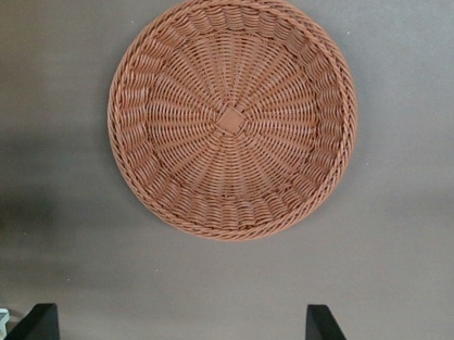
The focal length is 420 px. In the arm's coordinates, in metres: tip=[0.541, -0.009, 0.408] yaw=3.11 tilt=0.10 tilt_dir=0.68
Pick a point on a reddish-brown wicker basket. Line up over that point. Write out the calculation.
Reddish-brown wicker basket: at (231, 122)
Spot straight below the gripper: (227, 147)
Gap right in the image ~ 0.006 m
Gap up in the image ~ 0.033 m
Image right, in the arm's axes = (cos(yaw), sin(yaw)) = (cos(3.11), sin(3.11)) = (-1.000, 0.032)
Image up, in the arm's axes = (-sin(yaw), cos(yaw)) = (-0.032, -1.000)
Move = gap right * image right + gap up * image up = 0.006 * (-1.000, 0.032) + 0.033 * (-0.032, -1.000) = (-0.007, -0.033) m
Target = tip + move = (0.541, -0.009) + (-0.007, -0.033) = (0.534, -0.042) m
Distance to move = sqrt((-0.007)**2 + (-0.033)**2) = 0.034 m
Already lined up (within 0.02 m)? 0.034 >= 0.02, so no
